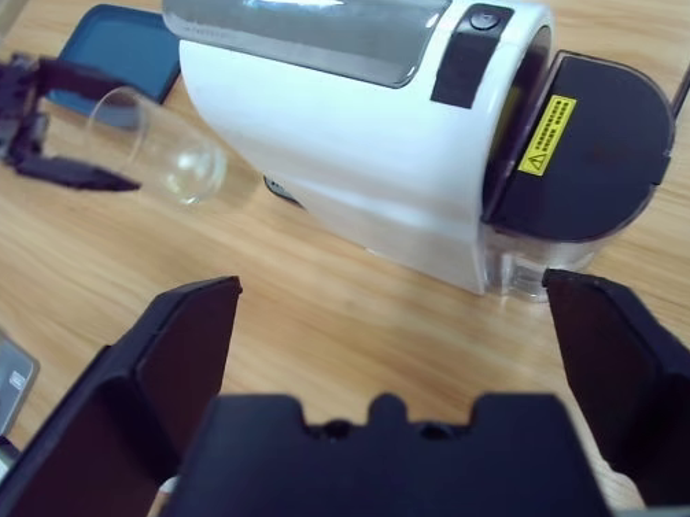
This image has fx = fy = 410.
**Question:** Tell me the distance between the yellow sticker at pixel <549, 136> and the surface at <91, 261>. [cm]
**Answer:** My estimate is 53.4 cm.

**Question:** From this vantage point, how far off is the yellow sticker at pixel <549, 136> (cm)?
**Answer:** It's about 20.8 cm away.

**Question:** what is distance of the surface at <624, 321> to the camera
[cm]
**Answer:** Depth: 7.8 cm.

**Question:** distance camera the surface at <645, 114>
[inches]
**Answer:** 7.6 in, roughly.

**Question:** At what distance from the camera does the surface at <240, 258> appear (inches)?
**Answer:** It's 18.1 in away.

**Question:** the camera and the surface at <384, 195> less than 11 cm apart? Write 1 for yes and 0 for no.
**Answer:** 0

